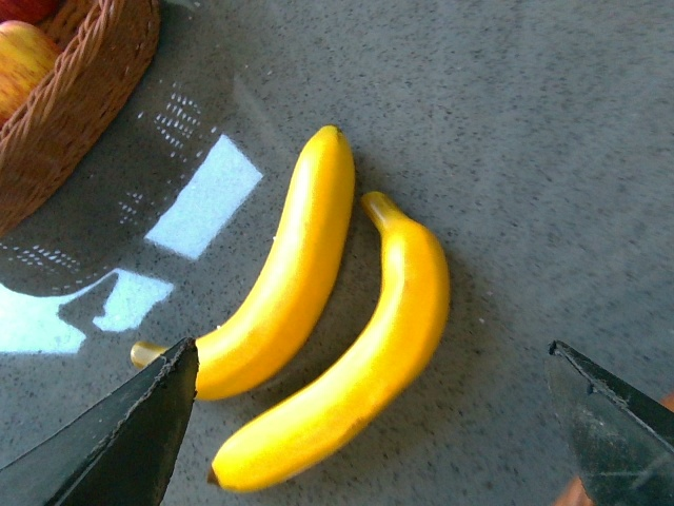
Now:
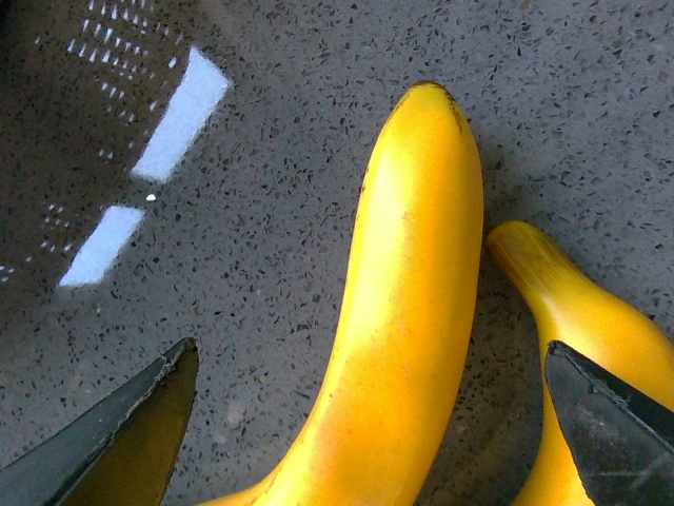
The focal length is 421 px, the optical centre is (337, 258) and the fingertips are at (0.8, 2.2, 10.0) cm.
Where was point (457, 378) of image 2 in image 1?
[335, 267]
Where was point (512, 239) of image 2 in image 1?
[371, 199]
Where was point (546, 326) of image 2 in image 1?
[381, 237]
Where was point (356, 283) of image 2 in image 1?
[285, 227]
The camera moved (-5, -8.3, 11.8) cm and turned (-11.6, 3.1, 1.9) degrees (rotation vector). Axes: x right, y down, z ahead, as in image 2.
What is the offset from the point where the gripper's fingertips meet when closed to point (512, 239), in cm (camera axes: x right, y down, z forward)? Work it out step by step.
Match in image 1: (371, 199)
Lens distortion: small
Without the rotation = (371, 199) rotated by (11.6, -3.1, -1.9) degrees = (346, 108)
Parallax in x = 346 − 512 = -166 px
Pixels from centre = 346 − 337 = 9 px
Depth = (focal length × move right − pixels from centre × move ahead) / parallax = (421 × (-5) − 9 × 11.8) / (-166) = (-2105 − 106.2) / (-166) = -2211.2 / (-166) = 13.3 cm
Right of the camera = (x − centre x) × depth / focal length = (512 − 337) × 13.3 / 421 = 5.5 cm
Down from the camera = (y − centre y) × depth / focal length = (239 − 258) × 13.3 / 421 = -0.6 cm
From the fingertips = (right, down, depth) − fingertips = (5.5, -0.6, 13.3) − (0.8, 2.2, 10.0) = (4.7, -2.8, 3.3) cm
Between the fingers? no
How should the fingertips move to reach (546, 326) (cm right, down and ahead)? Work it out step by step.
Match in image 1: (381, 237)
Lens distortion: small
Without the rotation = (381, 237) rotated by (11.6, -3.1, -1.9) degrees = (357, 149)
Parallax in x = 357 − 546 = -189 px
Pixels from centre = 357 − 337 = 20 px
Depth = (focal length × move right − pixels from centre × move ahead) / parallax = (421 × (-5) − 20 × 11.8) / (-189) = (-2105 − 236) / (-189) = -2341 / (-189) = 12.4 cm
Right of the camera = (x − centre x) × depth / focal length = (546 − 337) × 12.4 / 421 = 6.2 cm
Down from the camera = (y − centre y) × depth / focal length = (326 − 258) × 12.4 / 421 = 2.0 cm
From the fingertips = (right, down, depth) − fingertips = (6.2, 2.0, 12.4) − (0.8, 2.2, 10.0) = (5.4, -0.2, 2.4) cm
Between the fingers? no
